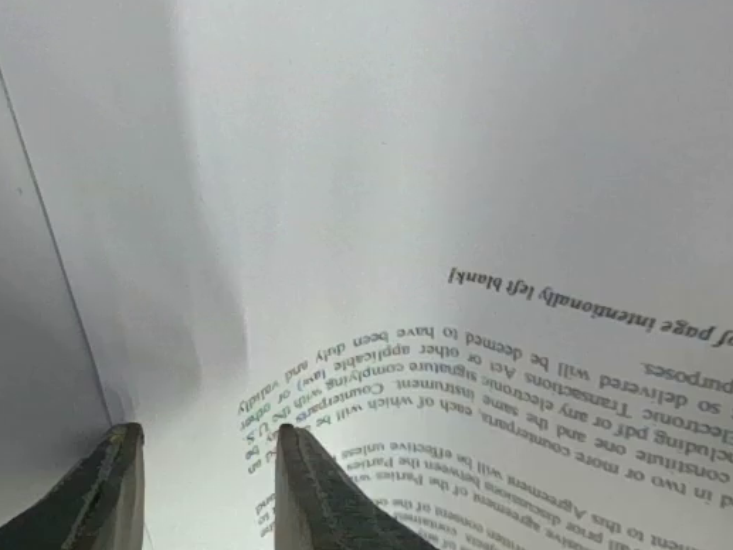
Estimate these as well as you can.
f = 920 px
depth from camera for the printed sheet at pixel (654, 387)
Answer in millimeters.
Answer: 150
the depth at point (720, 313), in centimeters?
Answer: 14.2
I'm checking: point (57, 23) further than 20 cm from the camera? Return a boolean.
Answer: False
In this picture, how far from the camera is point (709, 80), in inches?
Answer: 5.2
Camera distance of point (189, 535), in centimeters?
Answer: 16.8
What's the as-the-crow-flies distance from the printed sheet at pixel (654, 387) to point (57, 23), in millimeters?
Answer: 103
